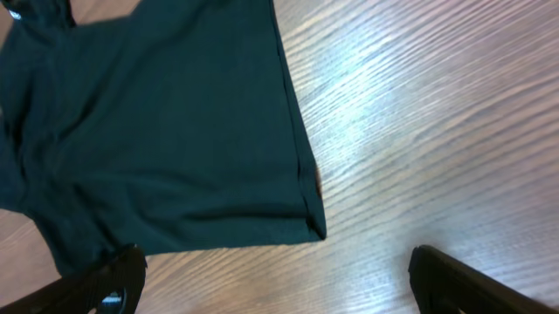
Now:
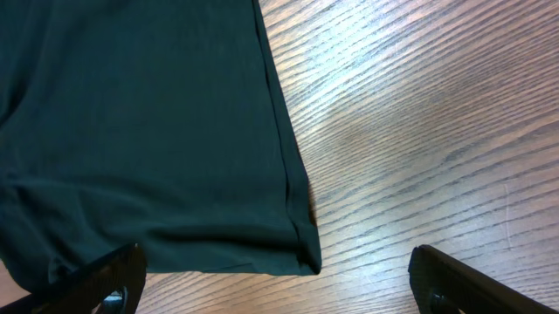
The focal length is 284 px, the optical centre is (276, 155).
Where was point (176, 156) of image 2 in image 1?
[212, 148]
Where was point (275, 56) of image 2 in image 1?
[291, 68]
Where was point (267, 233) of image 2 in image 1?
[282, 208]
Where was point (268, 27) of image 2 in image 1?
[286, 49]
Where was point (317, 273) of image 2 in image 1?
[323, 239]
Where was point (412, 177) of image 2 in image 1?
[393, 154]
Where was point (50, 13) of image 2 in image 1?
[125, 44]
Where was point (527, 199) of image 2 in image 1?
[478, 166]
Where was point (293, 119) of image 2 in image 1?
[304, 115]
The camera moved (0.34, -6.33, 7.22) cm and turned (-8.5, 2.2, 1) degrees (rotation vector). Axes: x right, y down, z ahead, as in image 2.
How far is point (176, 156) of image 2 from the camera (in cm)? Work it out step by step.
In image 1: (212, 148)
Lens distortion: small
Without the rotation = (212, 148) rotated by (8.5, -2.2, -1) degrees = (199, 106)
Shift in y = 106 − 156 = -50 px
Pixels from centre = 106 − 155 = -49 px
Depth = (focal length × move down − pixels from centre × move ahead) ÷ shift = (284 × (-6.33) − (-49) × 7.22) ÷ (-50) = (-1797.72 − (-353.78)) ÷ (-50) = -1443.94 ÷ (-50) = 28.9 cm
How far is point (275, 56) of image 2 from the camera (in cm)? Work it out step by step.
In image 1: (291, 68)
Lens distortion: small
Without the rotation = (291, 68) rotated by (8.5, -2.2, -1) degrees = (279, 19)
Shift in y = 19 − 56 = -37 px
Pixels from centre = 19 − 155 = -136 px
Depth = (focal length × move down − pixels from centre × move ahead) ÷ shift = (284 × (-6.33) − (-136) × 7.22) ÷ (-37) = (-1797.72 − (-981.92)) ÷ (-37) = -815.8 ÷ (-37) = 22.0 cm
